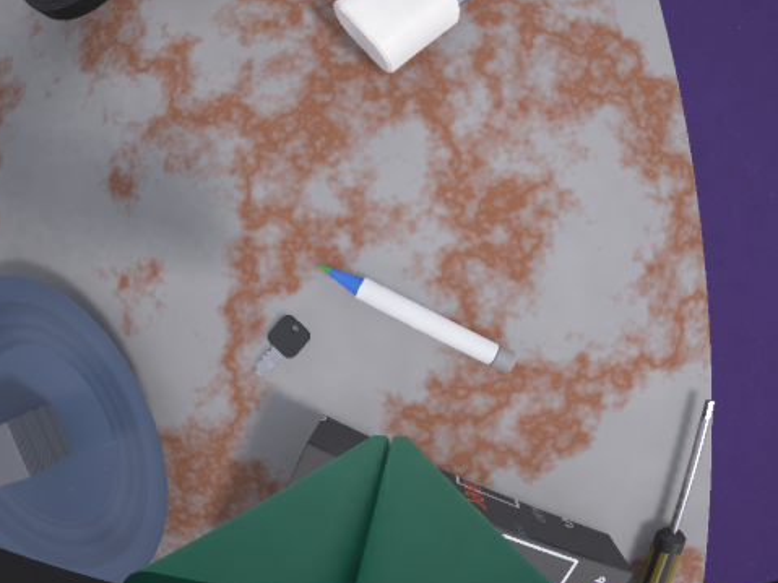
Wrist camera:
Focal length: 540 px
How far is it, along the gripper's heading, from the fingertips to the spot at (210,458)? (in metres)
about 0.129 m
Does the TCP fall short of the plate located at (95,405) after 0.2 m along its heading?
no
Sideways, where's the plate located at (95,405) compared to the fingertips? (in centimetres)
18.3 cm to the left
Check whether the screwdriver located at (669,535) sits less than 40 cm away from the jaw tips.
yes
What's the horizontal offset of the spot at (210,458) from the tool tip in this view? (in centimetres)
11.2 cm to the left
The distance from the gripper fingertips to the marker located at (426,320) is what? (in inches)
about 5.0 in
